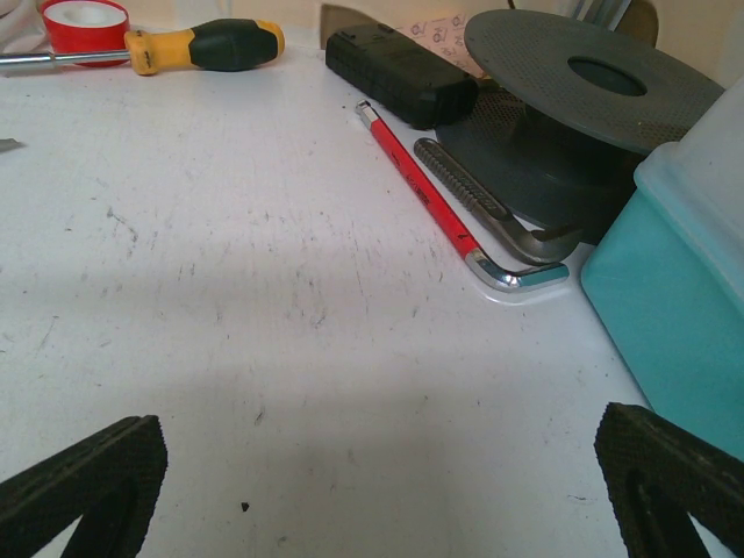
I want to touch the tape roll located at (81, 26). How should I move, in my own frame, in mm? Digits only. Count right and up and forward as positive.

(-189, 87, 252)

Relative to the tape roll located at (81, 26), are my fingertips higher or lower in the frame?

lower

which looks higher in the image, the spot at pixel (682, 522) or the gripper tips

the gripper tips

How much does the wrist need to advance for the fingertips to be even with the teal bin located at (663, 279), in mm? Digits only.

104

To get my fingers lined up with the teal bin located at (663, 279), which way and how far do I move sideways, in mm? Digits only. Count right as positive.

124

